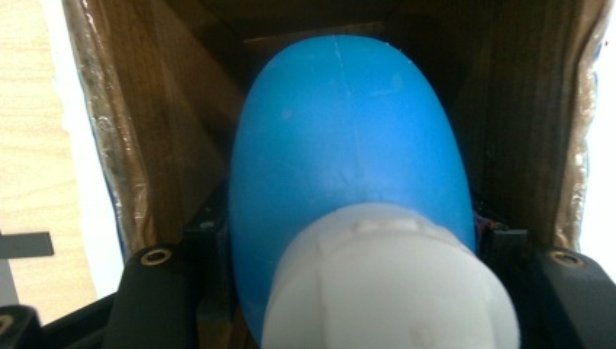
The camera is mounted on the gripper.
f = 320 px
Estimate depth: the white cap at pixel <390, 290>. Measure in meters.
Around 0.05 meters.
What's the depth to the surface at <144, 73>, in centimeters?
It's roughly 10 centimeters from the lens.
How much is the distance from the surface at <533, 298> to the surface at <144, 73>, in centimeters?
Somewhere around 12 centimeters.
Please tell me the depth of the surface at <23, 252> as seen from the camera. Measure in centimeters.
Roughly 28 centimeters from the viewpoint.
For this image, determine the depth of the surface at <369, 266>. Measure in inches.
The depth is 2 inches.
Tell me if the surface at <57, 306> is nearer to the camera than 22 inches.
Yes
